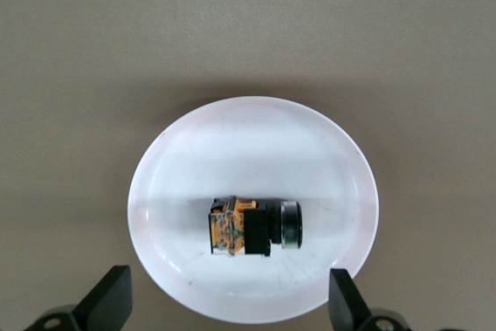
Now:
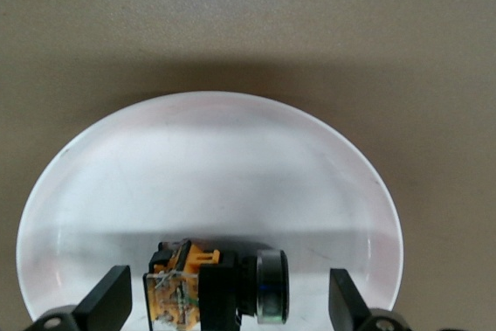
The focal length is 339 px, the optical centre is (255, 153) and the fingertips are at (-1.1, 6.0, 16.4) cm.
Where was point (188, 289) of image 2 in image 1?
[236, 223]
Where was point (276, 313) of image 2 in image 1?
[294, 241]
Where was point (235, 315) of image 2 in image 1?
[267, 242]
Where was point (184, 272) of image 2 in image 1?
[234, 212]
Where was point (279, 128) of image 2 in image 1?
[295, 120]
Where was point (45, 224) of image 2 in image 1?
[142, 184]
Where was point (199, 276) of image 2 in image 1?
[244, 215]
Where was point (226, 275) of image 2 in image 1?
[260, 215]
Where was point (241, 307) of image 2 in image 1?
[271, 237]
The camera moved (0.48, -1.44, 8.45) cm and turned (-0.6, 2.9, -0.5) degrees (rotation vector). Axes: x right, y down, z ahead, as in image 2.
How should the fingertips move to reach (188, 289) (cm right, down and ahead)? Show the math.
Same point in image 1: (236, 223)
Lens distortion: small
With the camera's turn undone = (236, 223) rotated by (0.6, -2.9, 0.5) degrees = (218, 219)
Shift in y = 219 − 289 = -70 px
Pixels from centre = 219 − 153 = 66 px
Depth = (focal length × move down − pixels from centre × move ahead) ÷ shift = (339 × (-1.44) − 66 × 8.45) ÷ (-70) = (-488.16 − 557.7) ÷ (-70) = -1045.86 ÷ (-70) = 14.9 cm
Right of the camera = (x − centre x) × depth ÷ focal length = (188 − 255) × 14.9 ÷ 339 = -2.9 cm
Down from the camera = (y − centre y) × depth ÷ focal length = (289 − 153) × 14.9 ÷ 339 = 6.0 cm
From the fingertips = (right, down, depth) − fingertips = (-2.9, 6.0, 14.9) − (-1.1, 6.0, 16.4) = (-1.8, 0.0, -1.5) cm
Between the fingers? yes
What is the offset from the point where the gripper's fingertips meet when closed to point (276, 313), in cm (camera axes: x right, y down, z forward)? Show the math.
Same point in image 1: (294, 241)
Lens distortion: small
With the camera's turn undone = (294, 241) rotated by (0.6, -2.9, 0.5) degrees = (276, 237)
Shift in y = 237 − 313 = -76 px
Pixels from centre = 237 − 153 = 84 px
Depth = (focal length × move down − pixels from centre × move ahead) ÷ shift = (339 × (-1.44) − 84 × 8.45) ÷ (-76) = (-488.16 − 709.8) ÷ (-76) = -1197.96 ÷ (-76) = 15.8 cm
Right of the camera = (x − centre x) × depth ÷ focal length = (276 − 255) × 15.8 ÷ 339 = 1.0 cm
Down from the camera = (y − centre y) × depth ÷ focal length = (313 − 153) × 15.8 ÷ 339 = 7.5 cm
From the fingertips = (right, down, depth) − fingertips = (1.0, 7.5, 15.8) − (-1.1, 6.0, 16.4) = (2.1, 1.5, -0.6) cm
Between the fingers? maybe
